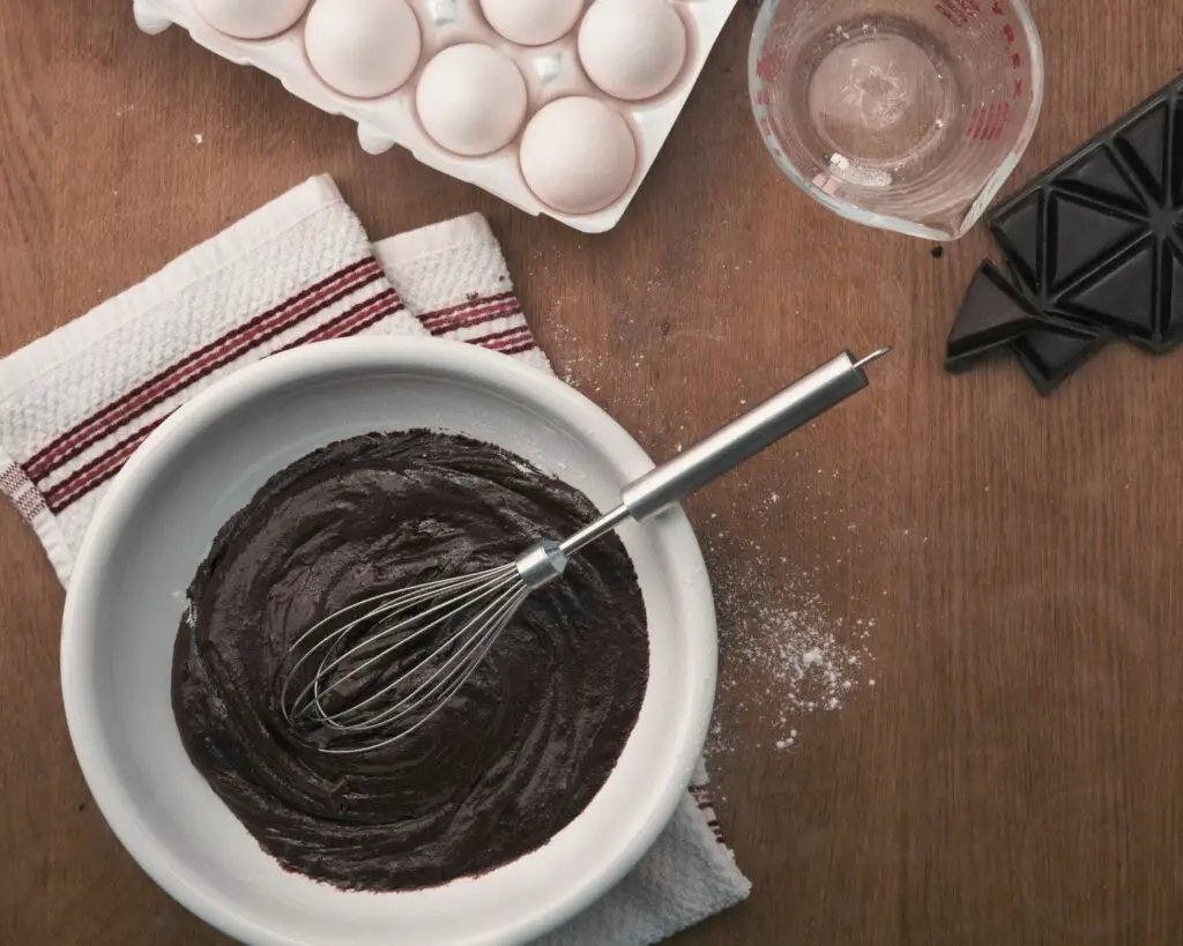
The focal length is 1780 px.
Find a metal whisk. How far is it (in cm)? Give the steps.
Position in the image: (469, 612)
Edge pixels: (289, 721), (885, 348)
Size in pixels = √((885 − 289)² + (721 − 348)²) = 703 px
True size ≈ 26.1 cm
Depth = focal length × true size ÷ size in pixels = 1780 × 26.1 ÷ 703 = 66.1 cm
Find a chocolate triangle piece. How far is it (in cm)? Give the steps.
Position in the image: (995, 319)
Edge pixels: (949, 333), (1087, 328)
Size in pixels = √((1087 − 949)² + (333 − 328)²) = 138 px
True size ≈ 5.5 cm
Depth = focal length × true size ÷ size in pixels = 1780 × 5.5 ÷ 138 = 70.9 cm
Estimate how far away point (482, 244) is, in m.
0.695
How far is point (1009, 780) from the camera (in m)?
0.719
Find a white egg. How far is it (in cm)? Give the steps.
Position in the image: (578, 155)
Edge pixels: (544, 105), (610, 202)
Size in pixels = √((610 − 544)² + (202 − 105)²) = 117 px
True size ≈ 4.5 cm
Depth = focal length × true size ÷ size in pixels = 1780 × 4.5 ÷ 117 = 68.5 cm
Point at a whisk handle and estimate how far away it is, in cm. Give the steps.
Position in the image: (746, 437)
Edge pixels: (626, 507), (884, 351)
Size in pixels = √((884 − 626)² + (507 − 351)²) = 301 px
True size ≈ 10.4 cm
Depth = focal length × true size ÷ size in pixels = 1780 × 10.4 ÷ 301 = 61.5 cm
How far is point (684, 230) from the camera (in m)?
0.707
